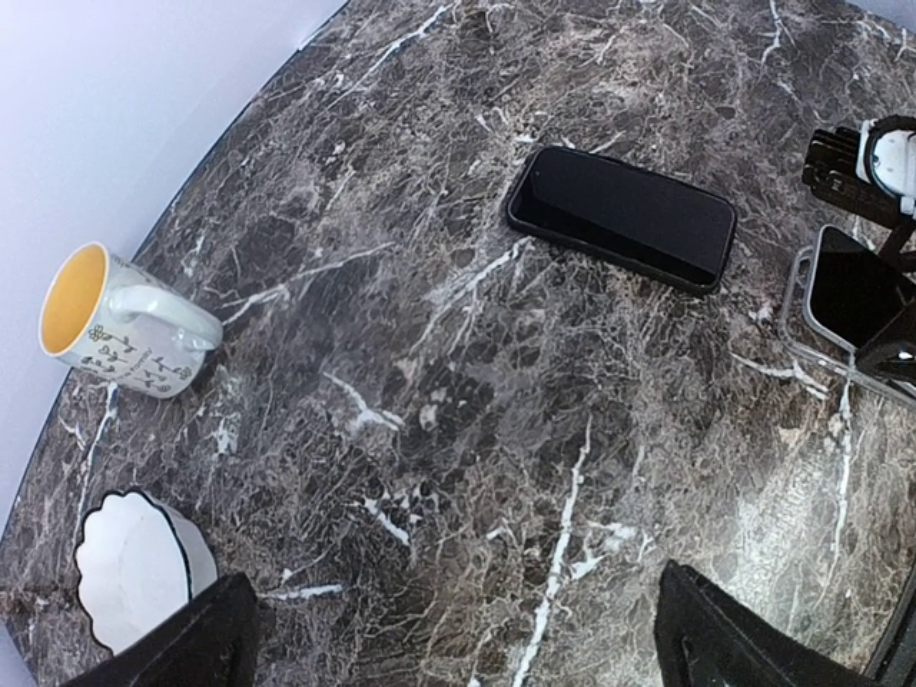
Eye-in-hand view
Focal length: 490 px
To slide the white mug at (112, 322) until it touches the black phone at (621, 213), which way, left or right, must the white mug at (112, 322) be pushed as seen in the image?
right
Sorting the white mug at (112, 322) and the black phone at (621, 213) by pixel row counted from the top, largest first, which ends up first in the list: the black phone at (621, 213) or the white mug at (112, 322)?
the white mug
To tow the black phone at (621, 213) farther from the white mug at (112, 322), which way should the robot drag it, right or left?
right
